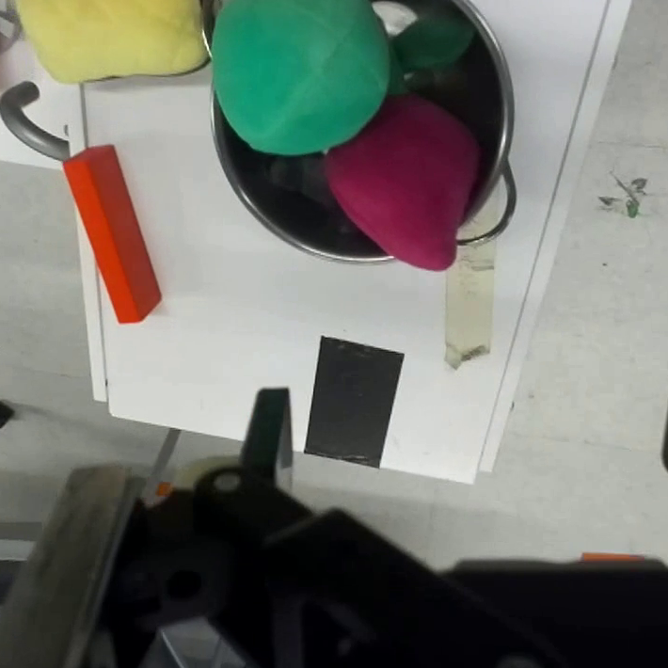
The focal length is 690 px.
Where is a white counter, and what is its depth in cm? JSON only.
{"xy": [218, 358], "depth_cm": 40.9}
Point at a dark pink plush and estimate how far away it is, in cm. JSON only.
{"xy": [405, 175], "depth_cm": 26.2}
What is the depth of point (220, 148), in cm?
28.7
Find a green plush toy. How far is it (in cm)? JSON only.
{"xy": [302, 75], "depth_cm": 22.5}
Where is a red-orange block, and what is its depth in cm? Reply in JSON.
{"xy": [115, 234], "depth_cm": 35.1}
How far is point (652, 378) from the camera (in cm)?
126.2
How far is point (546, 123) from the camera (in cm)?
31.6
